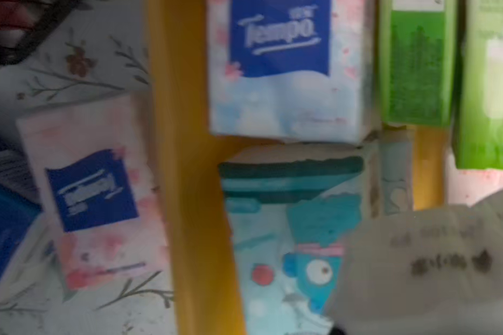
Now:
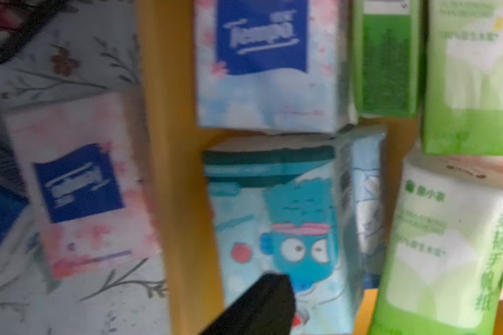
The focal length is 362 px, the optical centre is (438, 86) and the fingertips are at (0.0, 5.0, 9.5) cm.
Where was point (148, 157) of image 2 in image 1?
[159, 163]
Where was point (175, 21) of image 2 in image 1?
[185, 18]
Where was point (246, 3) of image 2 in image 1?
out of view
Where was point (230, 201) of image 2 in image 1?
[249, 218]
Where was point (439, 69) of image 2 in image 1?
[477, 73]
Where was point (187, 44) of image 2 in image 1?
[198, 43]
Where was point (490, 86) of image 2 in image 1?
out of view
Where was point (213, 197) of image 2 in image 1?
[231, 214]
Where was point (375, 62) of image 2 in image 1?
[404, 65]
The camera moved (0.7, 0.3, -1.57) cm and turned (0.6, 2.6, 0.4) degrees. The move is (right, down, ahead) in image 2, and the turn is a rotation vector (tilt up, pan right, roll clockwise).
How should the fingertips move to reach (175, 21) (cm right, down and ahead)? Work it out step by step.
Match in image 1: (185, 18)
Lens distortion: small
With the camera's turn undone = (185, 18) rotated by (-0.6, -2.6, -0.4) degrees = (160, 22)
Parallax in x = 160 - 175 = -15 px
Pixels from centre = 160 - 438 = -278 px
Depth = (focal length * move right - pixels from centre * move ahead) / parallax = (362 * 0.7 - (-278) * (-1.57)) / (-15) = (253.4 - 436.46) / (-15) = -183.06 / (-15) = 12.2 cm
Right of the camera ~ -8.9 cm
Down from the camera ~ -2.0 cm
From the fingertips = (right, down, depth) - fingertips = (-8.9, -2.0, 12.2) - (0.0, 5.0, 9.5) = (-8.9, -7.0, 2.7) cm
If I closed now, would that point be between the fingertips? no
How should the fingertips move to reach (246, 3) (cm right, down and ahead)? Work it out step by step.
Match in image 1: out of view, so can't triangulate
Estimated depth ~ 12.6 cm
Right of the camera ~ -6.7 cm
Down from the camera ~ -2.7 cm
From the fingertips = (right, down, depth) - fingertips = (-6.7, -2.7, 12.6) - (0.0, 5.0, 9.5) = (-6.7, -7.7, 3.1) cm
If I closed now, would that point be between the fingertips? no
